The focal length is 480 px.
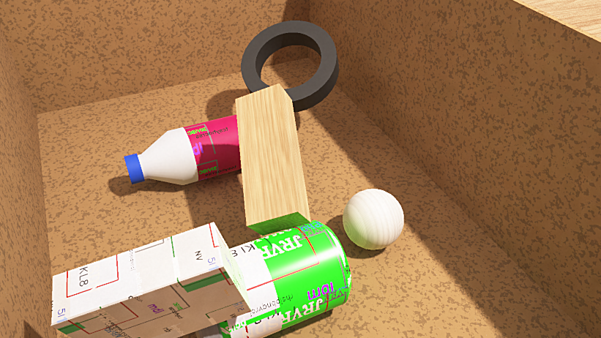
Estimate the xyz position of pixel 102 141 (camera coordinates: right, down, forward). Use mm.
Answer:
(-239, -33, 580)

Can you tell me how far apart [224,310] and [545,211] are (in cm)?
27.3

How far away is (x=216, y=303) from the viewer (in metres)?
0.298

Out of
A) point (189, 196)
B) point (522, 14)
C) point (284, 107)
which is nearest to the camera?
point (522, 14)

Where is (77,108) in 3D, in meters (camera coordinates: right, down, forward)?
(-0.294, -0.080, 0.634)

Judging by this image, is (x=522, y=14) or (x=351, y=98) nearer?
(x=522, y=14)

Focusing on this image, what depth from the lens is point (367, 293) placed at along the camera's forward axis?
42.0 centimetres

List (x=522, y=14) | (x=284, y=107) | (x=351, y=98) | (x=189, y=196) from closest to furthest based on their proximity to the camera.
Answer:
(x=522, y=14)
(x=284, y=107)
(x=189, y=196)
(x=351, y=98)

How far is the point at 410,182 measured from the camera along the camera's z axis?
531mm

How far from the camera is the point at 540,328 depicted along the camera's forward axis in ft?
1.298

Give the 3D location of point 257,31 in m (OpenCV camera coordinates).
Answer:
(-0.062, -0.198, 0.685)

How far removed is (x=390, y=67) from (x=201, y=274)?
368 millimetres

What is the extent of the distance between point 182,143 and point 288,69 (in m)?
0.285

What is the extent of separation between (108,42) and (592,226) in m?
0.562

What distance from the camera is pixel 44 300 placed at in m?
0.379

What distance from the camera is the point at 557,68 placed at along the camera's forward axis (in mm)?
349

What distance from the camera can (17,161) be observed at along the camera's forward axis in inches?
16.78

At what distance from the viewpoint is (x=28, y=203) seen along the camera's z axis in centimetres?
42.1

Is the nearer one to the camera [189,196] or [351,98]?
[189,196]

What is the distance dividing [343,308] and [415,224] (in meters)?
0.125

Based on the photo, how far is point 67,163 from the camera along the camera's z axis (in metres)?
0.548

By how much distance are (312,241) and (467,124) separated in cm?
19.8
